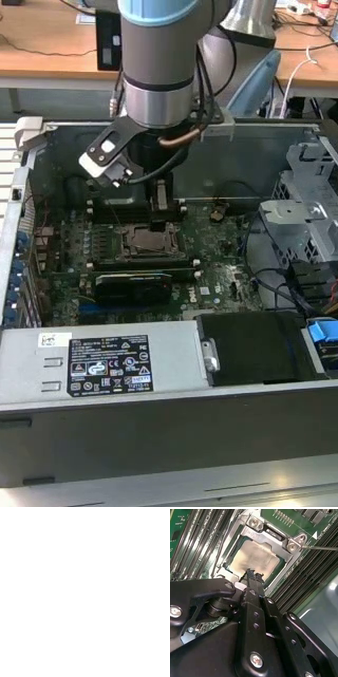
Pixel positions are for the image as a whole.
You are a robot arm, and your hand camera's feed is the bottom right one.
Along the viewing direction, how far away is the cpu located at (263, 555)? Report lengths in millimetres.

about 166 millimetres

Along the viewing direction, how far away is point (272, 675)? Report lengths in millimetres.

about 68 millimetres

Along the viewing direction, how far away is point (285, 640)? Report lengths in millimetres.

about 85 millimetres

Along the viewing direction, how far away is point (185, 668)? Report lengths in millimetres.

about 52 millimetres

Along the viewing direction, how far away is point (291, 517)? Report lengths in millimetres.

about 155 millimetres

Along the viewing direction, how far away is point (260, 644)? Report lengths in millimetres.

about 73 millimetres

